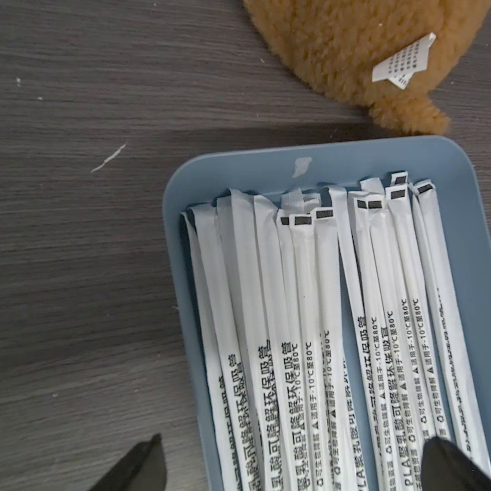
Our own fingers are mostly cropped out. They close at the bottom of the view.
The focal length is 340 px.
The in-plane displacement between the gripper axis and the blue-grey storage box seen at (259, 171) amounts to 1.4 centimeters left and 5.1 centimeters up.
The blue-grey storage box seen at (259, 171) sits 18.6 centimeters from the camera.
